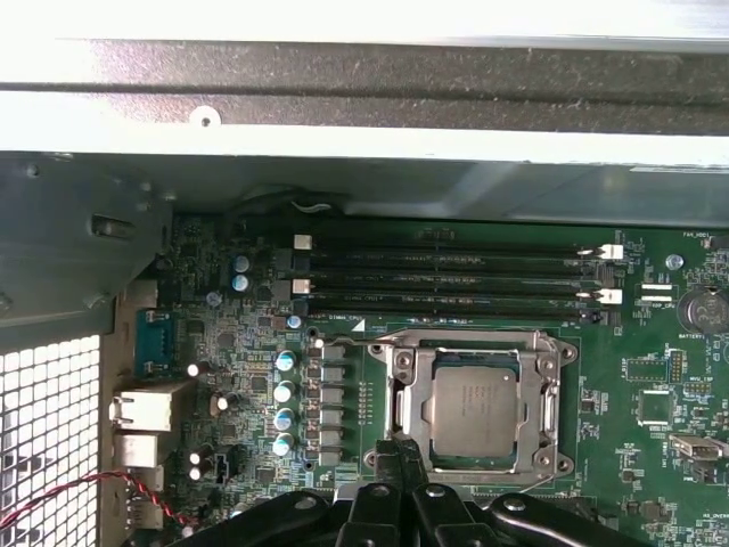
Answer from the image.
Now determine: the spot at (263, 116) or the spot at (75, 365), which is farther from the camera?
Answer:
The spot at (75, 365) is the farther one.
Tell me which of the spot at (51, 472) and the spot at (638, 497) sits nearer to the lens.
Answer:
The spot at (51, 472), it seems.
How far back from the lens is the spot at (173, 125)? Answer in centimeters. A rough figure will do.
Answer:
It's 8 cm away.
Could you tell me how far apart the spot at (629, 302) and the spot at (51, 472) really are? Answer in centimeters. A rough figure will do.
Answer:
Straight line: 26 cm.
